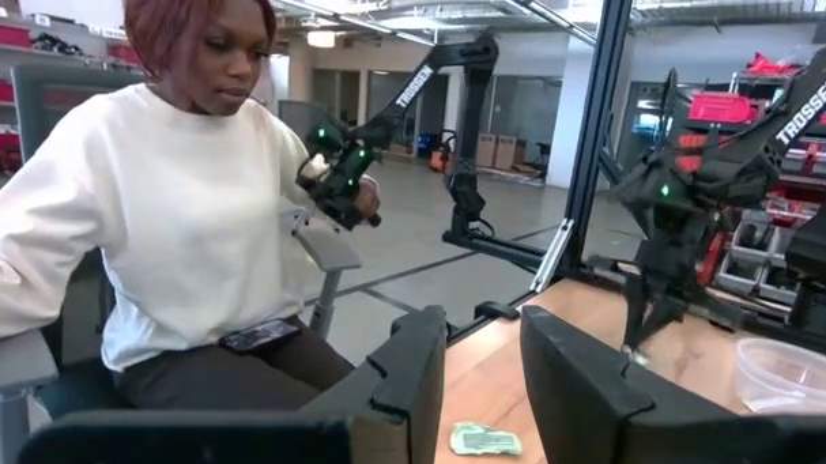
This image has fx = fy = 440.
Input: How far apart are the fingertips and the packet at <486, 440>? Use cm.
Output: Close to 29.4 cm.
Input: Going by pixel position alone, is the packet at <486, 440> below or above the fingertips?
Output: In the photo, the packet at <486, 440> is below the fingertips.
